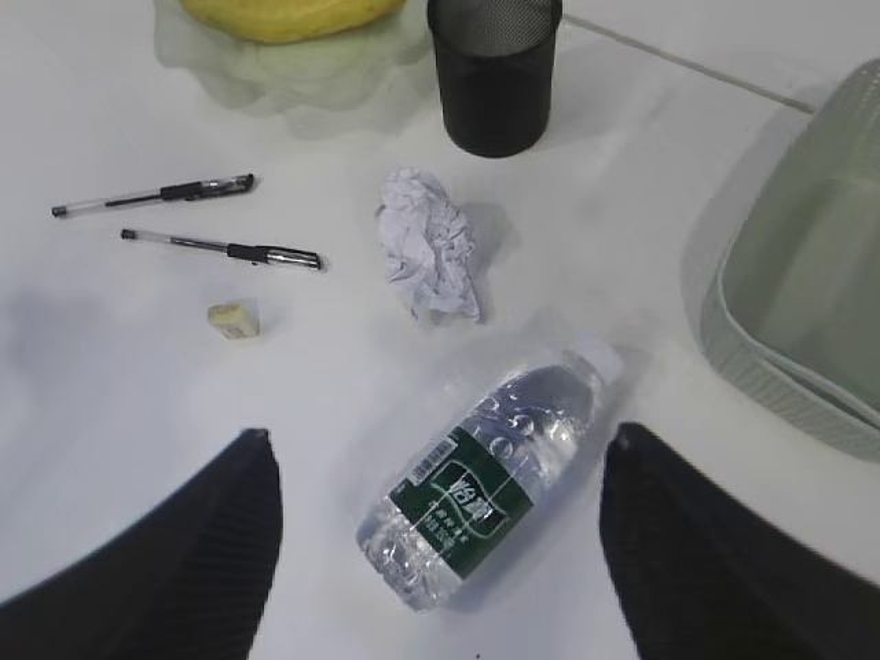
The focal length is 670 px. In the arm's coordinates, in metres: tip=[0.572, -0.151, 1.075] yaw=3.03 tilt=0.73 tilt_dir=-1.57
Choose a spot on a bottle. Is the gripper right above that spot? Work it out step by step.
Bottle: pixel (481, 487)
Going straight down, the gripper lands at: (474, 487)
Offset right in the image ≈ 0.004 m
Offset up in the image ≈ -0.001 m
Image right, in the arm's axes = (cos(yaw), sin(yaw)) = (cos(3.03), sin(3.03)) = (-0.994, 0.111)
Image up, in the arm's axes = (-sin(yaw), cos(yaw)) = (-0.111, -0.994)
Move = offset right × image right + offset up × image up = 0.004 × (-0.994, 0.111) + (-0.001) × (-0.111, -0.994) = (-0.004, 0.001) m
New position = tip + move = (0.572, -0.151) + (-0.004, 0.001) = (0.568, -0.150) m
Distance to move = √((-0.004)² + 0.001²) = 0.004 m
Lined up (within 0.02 m)? 0.004 < 0.02, so yes
